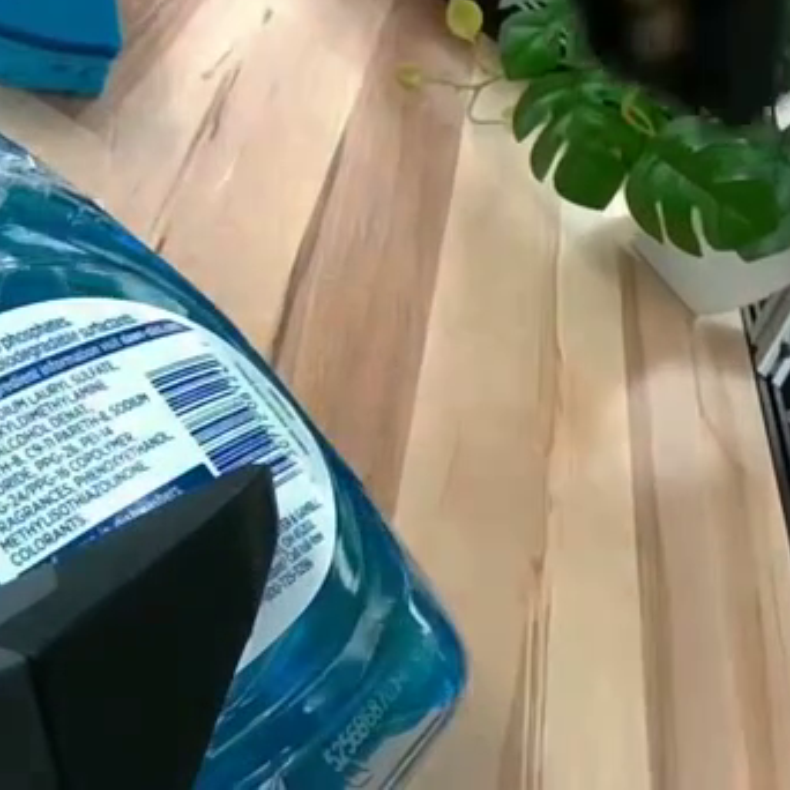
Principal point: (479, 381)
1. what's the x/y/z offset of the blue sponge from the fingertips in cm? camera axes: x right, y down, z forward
(-11.4, -9.9, 5.2)
